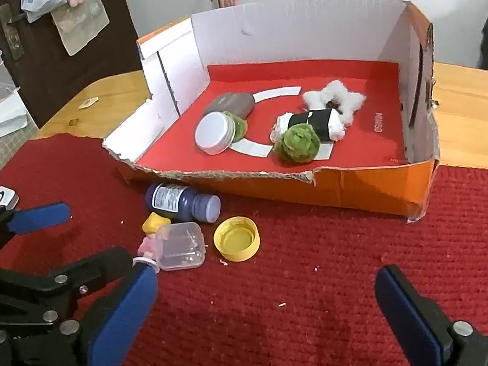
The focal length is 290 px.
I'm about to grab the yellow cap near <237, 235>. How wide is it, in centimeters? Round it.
About 3 centimeters, judging by the image.

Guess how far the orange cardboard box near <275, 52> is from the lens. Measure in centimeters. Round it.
Approximately 34 centimeters.

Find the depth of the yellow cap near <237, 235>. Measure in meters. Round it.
0.20 meters or so.

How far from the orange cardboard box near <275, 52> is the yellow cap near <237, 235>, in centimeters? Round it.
Approximately 25 centimeters.

